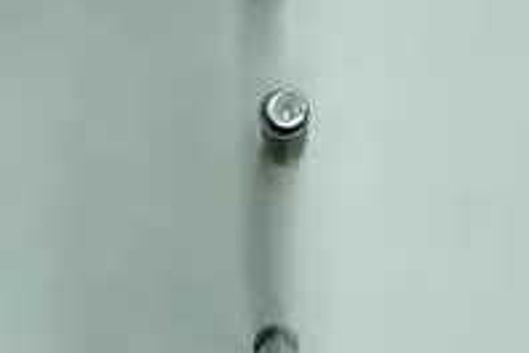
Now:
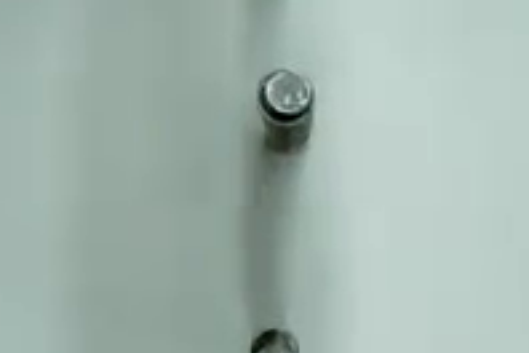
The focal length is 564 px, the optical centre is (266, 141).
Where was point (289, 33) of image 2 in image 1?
[286, 55]
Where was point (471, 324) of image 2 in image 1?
[458, 321]
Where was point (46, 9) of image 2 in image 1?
[58, 35]
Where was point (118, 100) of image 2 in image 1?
[127, 119]
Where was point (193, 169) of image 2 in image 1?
[198, 182]
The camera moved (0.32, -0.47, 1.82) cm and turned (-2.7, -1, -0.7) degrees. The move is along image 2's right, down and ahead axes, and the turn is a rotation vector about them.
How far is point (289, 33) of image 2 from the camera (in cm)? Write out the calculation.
Match in image 1: (286, 55)
Lens distortion: small
Without the rotation = (286, 55) rotated by (2.7, 1, 0.7) degrees = (297, 28)
Shift in x = 297 - 289 = 8 px, too small to triangulate
Depth ≈ 21.2 cm
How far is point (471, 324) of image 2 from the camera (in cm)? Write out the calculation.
Match in image 1: (458, 321)
Lens distortion: too large to triangulate
Depth ≈ 19.1 cm
